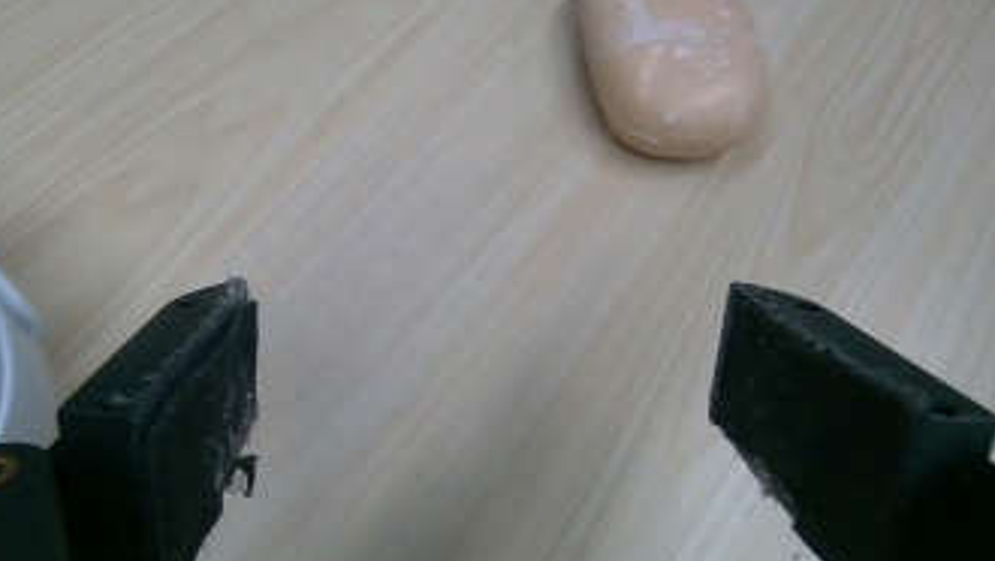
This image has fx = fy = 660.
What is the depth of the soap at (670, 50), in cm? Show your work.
Physical size ≈ 5.7 cm
Edge pixels: (590, 74), (755, 27)
Size in the image = √((755 − 590)² + (74 − 27)²) = 172 px
Distance = focal length × physical size / size in the image = 660 × 5.7 / 172 = 21.9 cm
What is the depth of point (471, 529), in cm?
16.5
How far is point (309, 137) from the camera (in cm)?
22.2
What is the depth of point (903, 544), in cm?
6.7
